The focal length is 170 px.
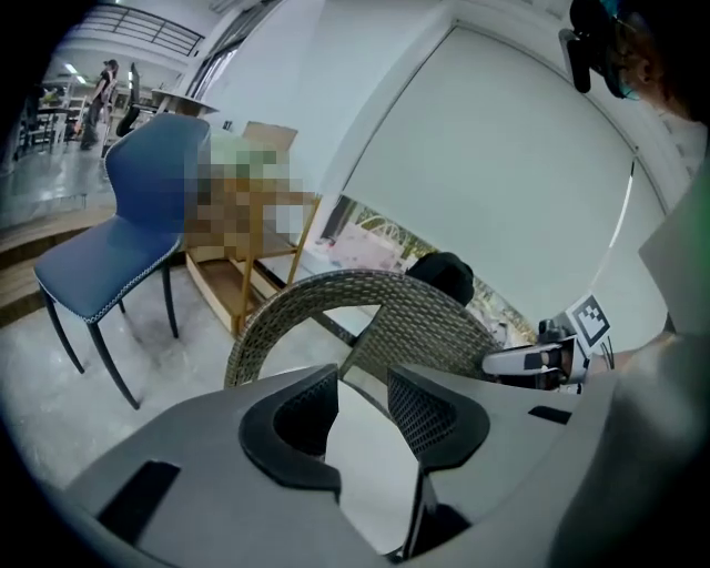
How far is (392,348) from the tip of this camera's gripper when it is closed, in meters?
0.287

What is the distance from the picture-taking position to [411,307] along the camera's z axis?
357 mm

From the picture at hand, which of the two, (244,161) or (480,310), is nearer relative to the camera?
(244,161)

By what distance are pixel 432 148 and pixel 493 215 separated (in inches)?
19.79

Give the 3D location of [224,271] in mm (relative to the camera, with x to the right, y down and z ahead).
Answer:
(-823, -66, 861)

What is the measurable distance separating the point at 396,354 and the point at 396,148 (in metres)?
1.050

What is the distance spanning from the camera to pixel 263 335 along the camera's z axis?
0.814 ft

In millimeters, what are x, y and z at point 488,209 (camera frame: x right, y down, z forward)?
(691, -395, 740)

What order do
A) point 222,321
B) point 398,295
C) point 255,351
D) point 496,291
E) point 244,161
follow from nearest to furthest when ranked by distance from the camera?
point 255,351, point 398,295, point 244,161, point 222,321, point 496,291

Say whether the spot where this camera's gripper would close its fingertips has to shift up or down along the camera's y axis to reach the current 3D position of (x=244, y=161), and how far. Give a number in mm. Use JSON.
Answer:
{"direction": "up", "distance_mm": 496}

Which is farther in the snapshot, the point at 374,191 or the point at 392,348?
the point at 374,191

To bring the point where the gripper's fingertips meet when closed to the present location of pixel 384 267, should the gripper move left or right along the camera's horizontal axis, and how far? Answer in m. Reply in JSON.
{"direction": "right", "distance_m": 0.127}

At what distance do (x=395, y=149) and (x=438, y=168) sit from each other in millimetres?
272

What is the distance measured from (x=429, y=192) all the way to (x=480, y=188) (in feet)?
0.938

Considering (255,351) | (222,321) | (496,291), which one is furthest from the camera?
(496,291)

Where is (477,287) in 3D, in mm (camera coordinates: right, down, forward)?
(800, 40, 1018)

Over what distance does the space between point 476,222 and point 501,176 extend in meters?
0.310

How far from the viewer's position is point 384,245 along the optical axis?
0.850m

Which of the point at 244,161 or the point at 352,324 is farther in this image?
the point at 352,324

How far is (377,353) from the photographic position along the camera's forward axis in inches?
14.86

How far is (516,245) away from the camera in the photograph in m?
0.729

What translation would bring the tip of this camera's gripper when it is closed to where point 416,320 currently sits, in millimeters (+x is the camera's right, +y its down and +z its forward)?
(116, 30, 246)

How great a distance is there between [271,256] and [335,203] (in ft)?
2.143

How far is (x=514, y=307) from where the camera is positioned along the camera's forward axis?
2.655 ft

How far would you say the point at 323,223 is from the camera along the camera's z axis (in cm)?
106.3

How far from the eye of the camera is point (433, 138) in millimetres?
732

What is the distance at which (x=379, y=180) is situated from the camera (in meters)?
0.894
